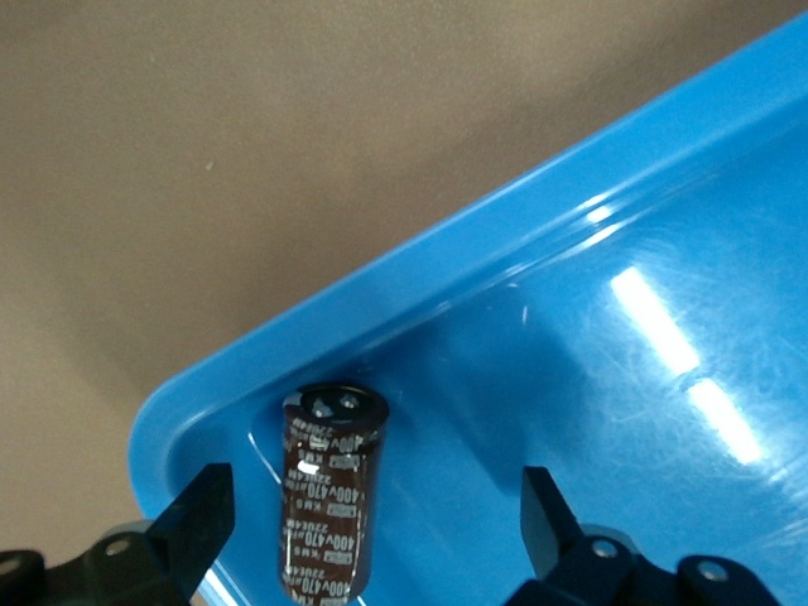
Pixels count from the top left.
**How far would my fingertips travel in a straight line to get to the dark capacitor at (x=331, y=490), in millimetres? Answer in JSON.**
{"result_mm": 39}

